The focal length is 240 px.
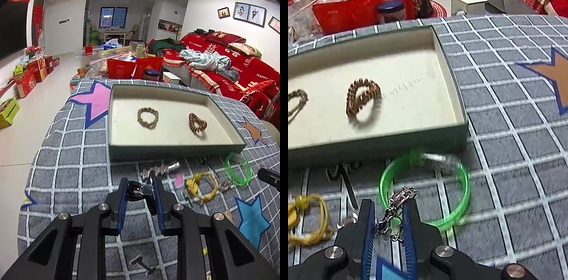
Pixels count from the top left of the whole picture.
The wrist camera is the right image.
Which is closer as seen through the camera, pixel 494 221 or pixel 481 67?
pixel 494 221

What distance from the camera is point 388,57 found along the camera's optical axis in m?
0.338

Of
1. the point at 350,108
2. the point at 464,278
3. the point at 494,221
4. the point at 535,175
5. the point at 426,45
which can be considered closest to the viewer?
the point at 464,278

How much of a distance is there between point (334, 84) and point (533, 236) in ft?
0.985

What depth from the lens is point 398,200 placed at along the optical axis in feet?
0.422

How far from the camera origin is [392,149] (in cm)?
21.1

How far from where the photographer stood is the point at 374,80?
0.302 meters

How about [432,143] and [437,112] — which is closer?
[432,143]

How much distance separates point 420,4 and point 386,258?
3.065 feet

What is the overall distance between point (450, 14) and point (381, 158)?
188.4cm

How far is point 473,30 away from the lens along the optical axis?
0.385m

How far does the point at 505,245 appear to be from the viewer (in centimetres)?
16.4

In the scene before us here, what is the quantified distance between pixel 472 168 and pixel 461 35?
26.2 centimetres

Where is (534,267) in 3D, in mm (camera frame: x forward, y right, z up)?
(150, 86, -94)

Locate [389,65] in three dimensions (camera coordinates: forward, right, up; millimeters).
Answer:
(322, -52, 106)

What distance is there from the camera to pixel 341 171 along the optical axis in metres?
0.218

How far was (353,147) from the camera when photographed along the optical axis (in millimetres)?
202
